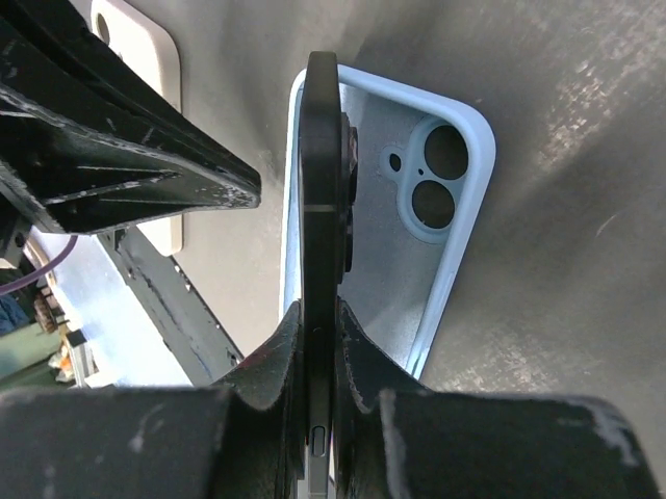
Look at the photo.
Does the gap between the lens and point column 172, row 84 exceed 37 centimetres?
No.
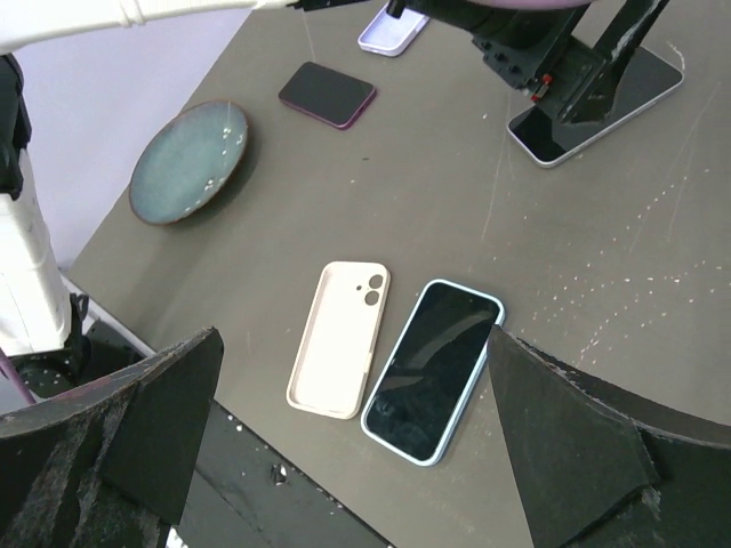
Does the gap between the lens and point column 511, row 228 exceed 20 centimetres?
Yes.
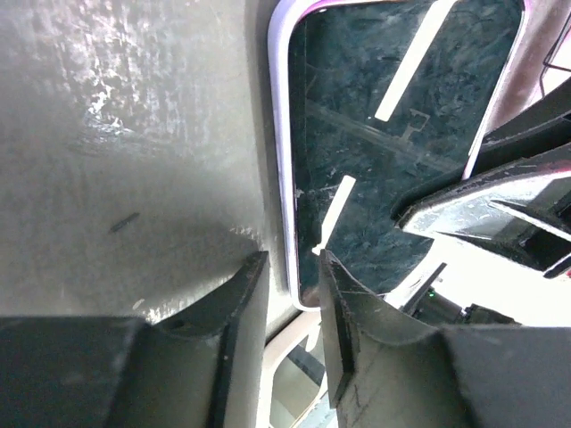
Does the gap between the lens and point column 404, row 94 exceed 6 centimetres?
Yes.
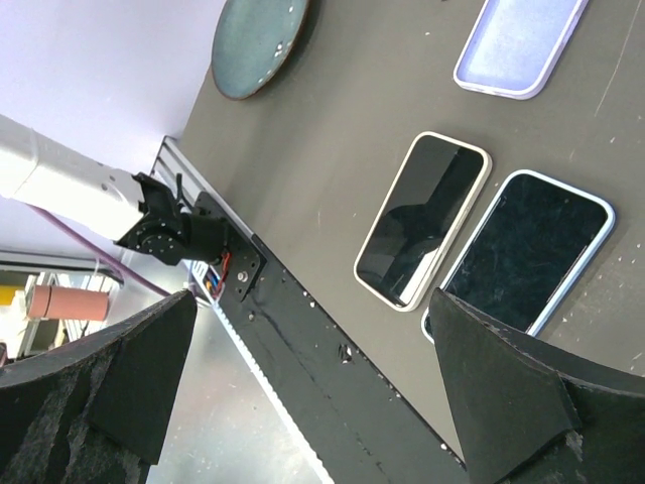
Does the gap between the lens and point column 219, row 372 exceed 120 centimetres?
No.
